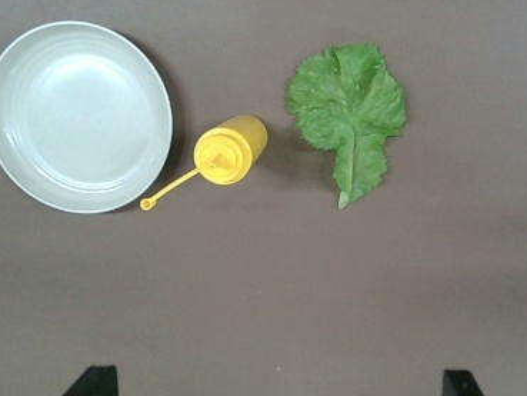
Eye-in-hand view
After releasing the yellow squeeze bottle at (227, 149), which way in the camera image should the wrist move to get to the lettuce leaf, left or right? Answer: right
To push the yellow squeeze bottle at (227, 149) closer to the lettuce leaf, which way in the camera image should the gripper shove it, left or right? Answer: right
